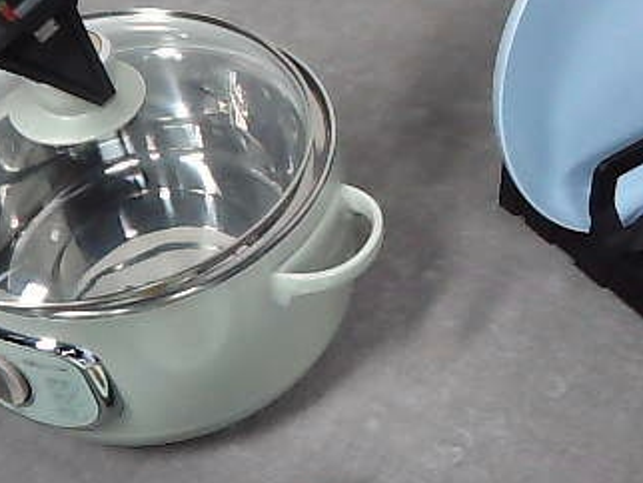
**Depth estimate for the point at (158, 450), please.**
51.3cm

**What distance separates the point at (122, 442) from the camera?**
48.3cm

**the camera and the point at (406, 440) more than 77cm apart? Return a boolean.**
false

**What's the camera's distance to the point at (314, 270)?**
45.8cm

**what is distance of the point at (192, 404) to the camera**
46.5cm

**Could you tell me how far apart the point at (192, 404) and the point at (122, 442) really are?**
5.2cm

